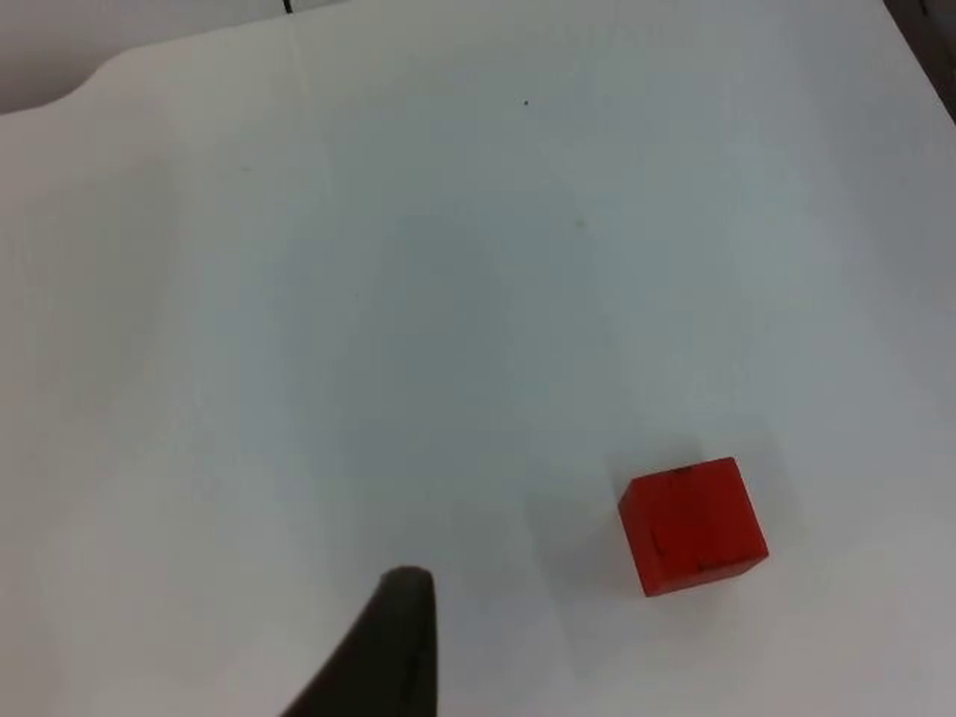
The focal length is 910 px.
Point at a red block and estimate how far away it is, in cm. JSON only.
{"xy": [690, 523], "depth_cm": 41.4}
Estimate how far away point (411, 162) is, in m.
0.55
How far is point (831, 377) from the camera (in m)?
0.49
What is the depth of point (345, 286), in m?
0.52
